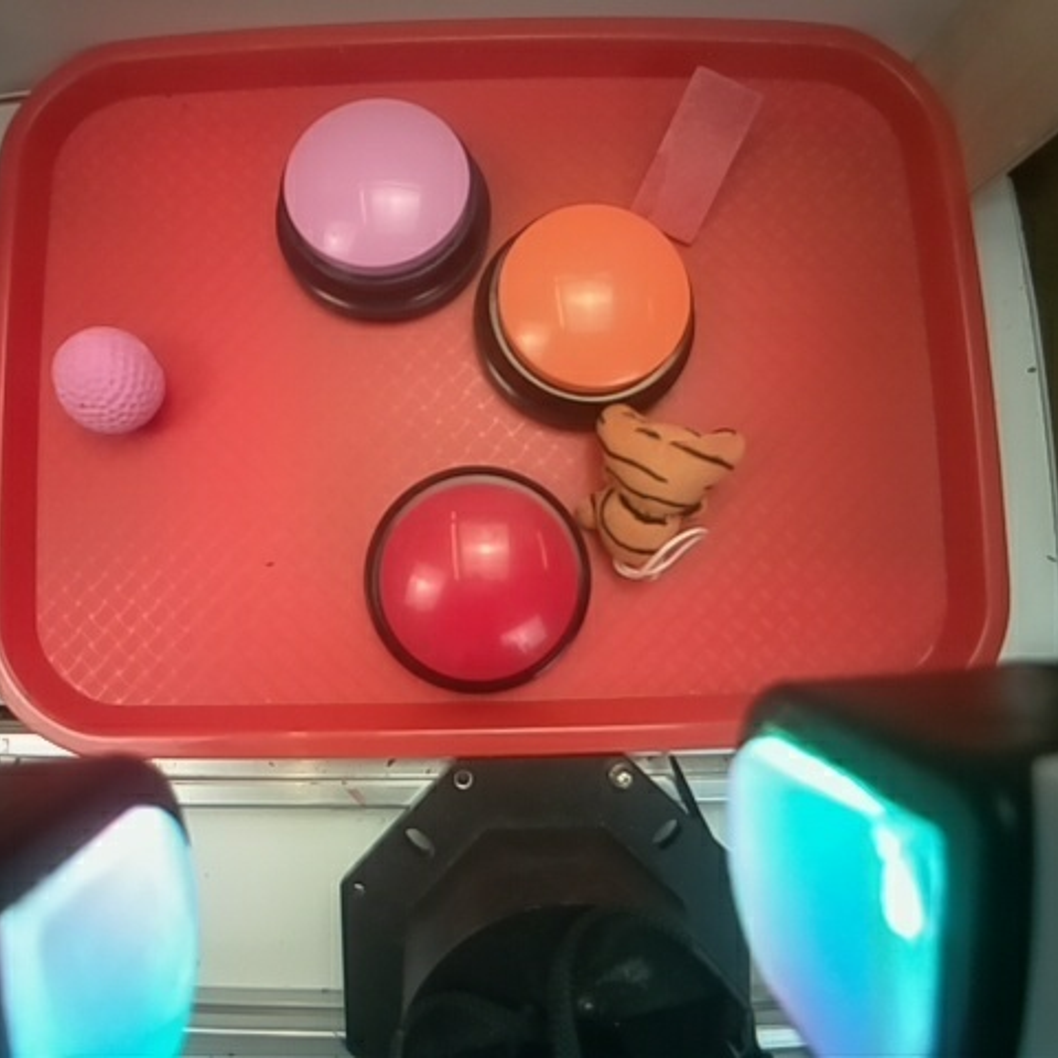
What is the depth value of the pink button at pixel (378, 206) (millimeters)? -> It's roughly 268 millimeters from the lens.
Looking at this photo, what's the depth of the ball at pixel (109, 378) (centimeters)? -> The depth is 26.5 centimeters.
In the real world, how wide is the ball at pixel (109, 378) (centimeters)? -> 4.0 centimeters, roughly.
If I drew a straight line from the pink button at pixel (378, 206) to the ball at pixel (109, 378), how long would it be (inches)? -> About 4.7 inches apart.
